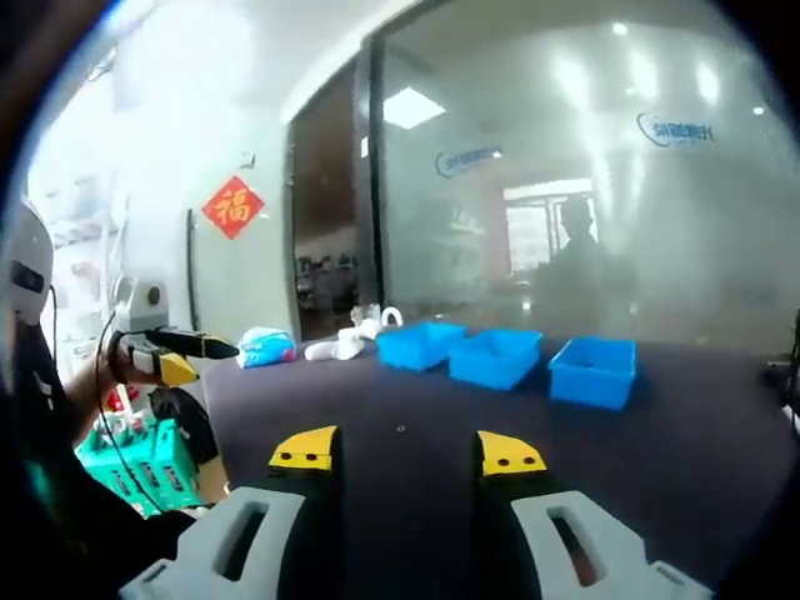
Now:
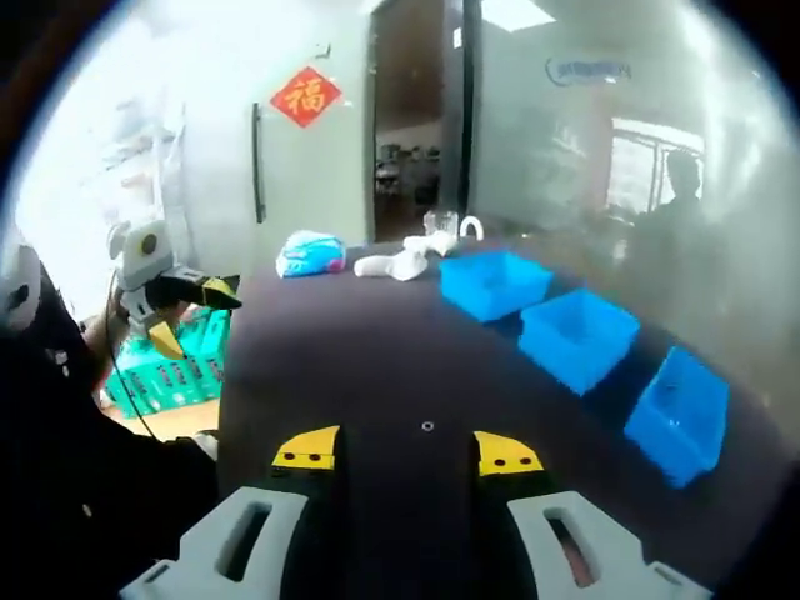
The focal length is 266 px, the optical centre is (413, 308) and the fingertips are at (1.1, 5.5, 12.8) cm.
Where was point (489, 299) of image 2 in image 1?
[422, 350]
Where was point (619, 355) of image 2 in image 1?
[532, 356]
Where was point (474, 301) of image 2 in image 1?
[411, 356]
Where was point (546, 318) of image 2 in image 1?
[469, 351]
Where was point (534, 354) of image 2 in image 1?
[464, 377]
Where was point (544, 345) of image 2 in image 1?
[471, 367]
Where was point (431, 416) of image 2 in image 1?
[402, 423]
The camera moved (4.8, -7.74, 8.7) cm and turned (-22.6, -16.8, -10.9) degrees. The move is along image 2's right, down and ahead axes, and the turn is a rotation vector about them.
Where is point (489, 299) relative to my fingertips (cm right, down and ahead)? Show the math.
Match in image 1: (422, 350)
Lens distortion: small
With the camera's turn undone = (422, 350) rotated by (22.6, 16.8, 10.9) degrees = (506, 252)
Shift in y = 252 - 299 = -47 px
Pixels from centre = 252 - 308 = -56 px
Depth = (focal length * move down - pixels from centre * move ahead) / shift = (266 * (-7.74) - (-56) * 8.7) / (-47) = (-2058.84 - (-487.2)) / (-47) = -1571.64 / (-47) = 33.4 cm
Right of the camera: about 9.9 cm
Down from the camera: about -1.2 cm
From the fingertips = (right, down, depth) - fingertips = (9.9, -1.2, 33.4) - (1.1, 5.5, 12.8) = (8.8, -6.7, 20.6) cm
Would closing now pinch that exact spot? no
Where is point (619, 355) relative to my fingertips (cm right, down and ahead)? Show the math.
Match in image 1: (532, 356)
Lens distortion: large, but it has little effect on this depth
With the camera's turn undone = (532, 356) rotated by (22.6, 16.8, 10.9) degrees = (638, 283)
Shift in y = 283 - 355 = -72 px
Pixels from centre = 283 - 308 = -25 px
Depth = (focal length * move down - pixels from centre * move ahead) / shift = (266 * (-7.74) - (-25) * 8.7) / (-72) = (-2058.84 - (-217.5)) / (-72) = -1841.34 / (-72) = 25.6 cm
Right of the camera: about 25.9 cm
Down from the camera: about 5.9 cm
From the fingertips = (right, down, depth) - fingertips = (25.9, 5.9, 25.6) - (1.1, 5.5, 12.8) = (24.8, 0.4, 12.8) cm
Would closing now pinch that exact spot? no
